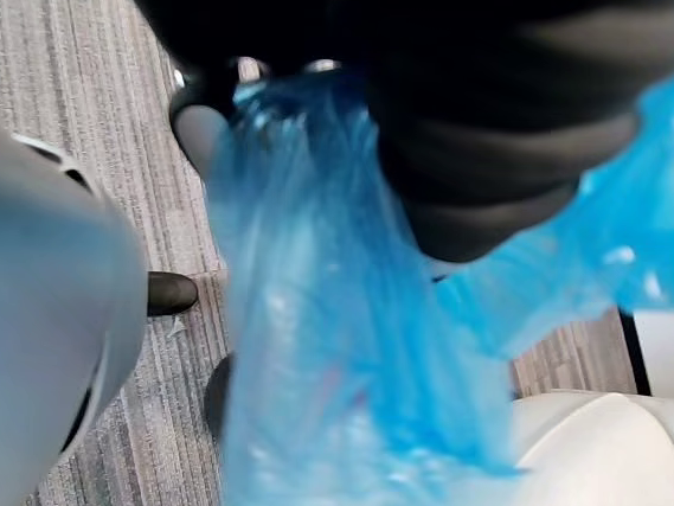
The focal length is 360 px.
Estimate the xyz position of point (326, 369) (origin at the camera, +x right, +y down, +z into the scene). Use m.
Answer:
(-0.003, 0.034, 0.105)

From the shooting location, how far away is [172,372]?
529mm

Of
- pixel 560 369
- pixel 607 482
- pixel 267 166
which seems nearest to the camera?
pixel 267 166

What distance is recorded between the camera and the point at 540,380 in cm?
107.9

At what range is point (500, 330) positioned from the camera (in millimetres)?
124

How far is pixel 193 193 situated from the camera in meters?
0.587

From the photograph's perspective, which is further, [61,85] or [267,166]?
[61,85]

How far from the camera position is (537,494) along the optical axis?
0.426 metres

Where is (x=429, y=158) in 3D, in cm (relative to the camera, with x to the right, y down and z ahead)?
(1.5, -1.6, 5.9)

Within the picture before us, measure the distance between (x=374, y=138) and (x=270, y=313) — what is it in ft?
0.171

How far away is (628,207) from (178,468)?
0.614m

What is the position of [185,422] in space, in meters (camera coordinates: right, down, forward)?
(-0.226, 0.251, 0.528)

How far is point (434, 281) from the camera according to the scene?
9.7 centimetres

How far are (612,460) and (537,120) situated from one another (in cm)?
62.9

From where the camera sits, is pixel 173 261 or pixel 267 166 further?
pixel 173 261

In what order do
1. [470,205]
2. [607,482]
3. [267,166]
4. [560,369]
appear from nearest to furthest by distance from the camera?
[470,205]
[267,166]
[607,482]
[560,369]

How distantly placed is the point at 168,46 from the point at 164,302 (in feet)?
1.606

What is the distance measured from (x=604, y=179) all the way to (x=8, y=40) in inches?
27.72

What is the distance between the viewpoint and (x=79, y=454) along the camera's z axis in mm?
456

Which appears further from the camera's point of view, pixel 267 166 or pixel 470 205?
pixel 267 166

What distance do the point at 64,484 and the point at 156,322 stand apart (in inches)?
8.68

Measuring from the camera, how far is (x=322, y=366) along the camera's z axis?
0.343 feet

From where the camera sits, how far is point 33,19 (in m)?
0.501
